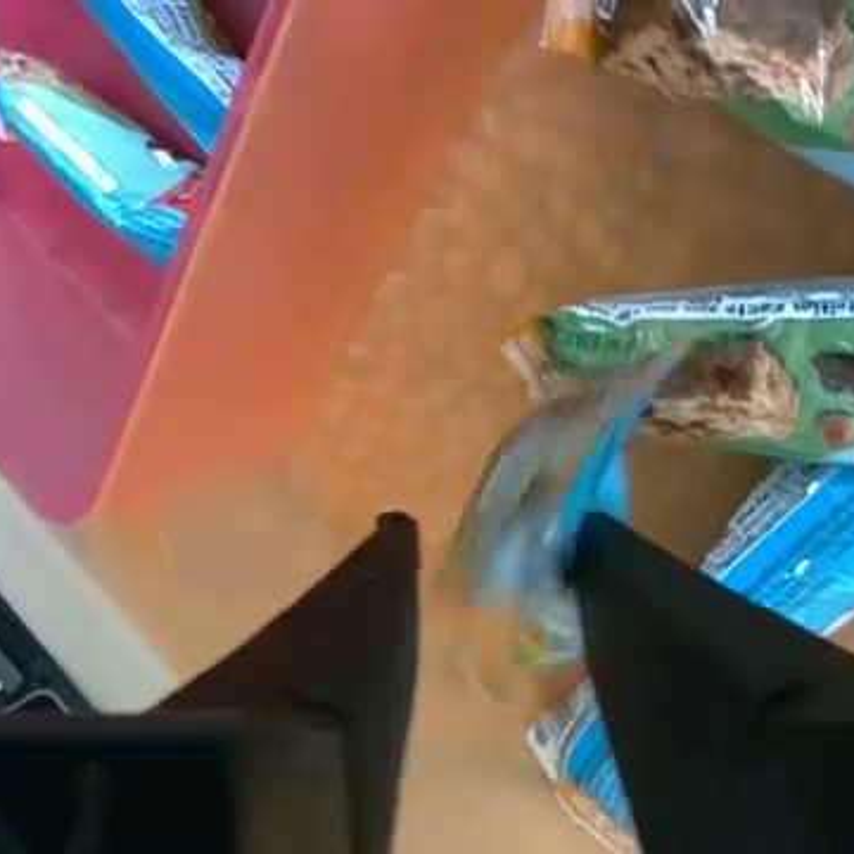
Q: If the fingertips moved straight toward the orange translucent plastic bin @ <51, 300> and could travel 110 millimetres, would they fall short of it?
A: Yep.
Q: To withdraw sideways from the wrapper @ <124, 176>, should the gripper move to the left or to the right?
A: Right.
